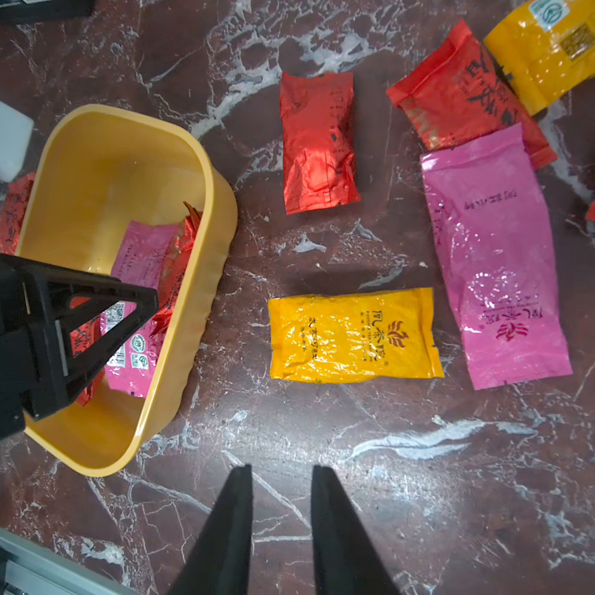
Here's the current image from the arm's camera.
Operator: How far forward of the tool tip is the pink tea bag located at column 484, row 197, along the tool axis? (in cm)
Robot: about 13.2 centimeters
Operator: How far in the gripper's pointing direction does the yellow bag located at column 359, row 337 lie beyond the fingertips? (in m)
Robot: about 0.119 meters
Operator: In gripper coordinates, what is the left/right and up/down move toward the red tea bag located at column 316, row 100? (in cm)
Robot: 2.4 centimeters to the right, then 9.5 centimeters up
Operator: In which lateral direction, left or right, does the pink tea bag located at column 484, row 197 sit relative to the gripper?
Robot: right
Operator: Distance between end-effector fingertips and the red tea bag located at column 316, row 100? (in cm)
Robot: about 22.8 centimeters
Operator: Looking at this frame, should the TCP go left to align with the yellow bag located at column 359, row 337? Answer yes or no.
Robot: no
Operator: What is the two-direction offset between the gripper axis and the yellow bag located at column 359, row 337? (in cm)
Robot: 5.0 centimeters to the right, then 3.3 centimeters down
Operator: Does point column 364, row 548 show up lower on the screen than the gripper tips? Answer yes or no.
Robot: yes
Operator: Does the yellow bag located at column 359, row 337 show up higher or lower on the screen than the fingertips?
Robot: higher
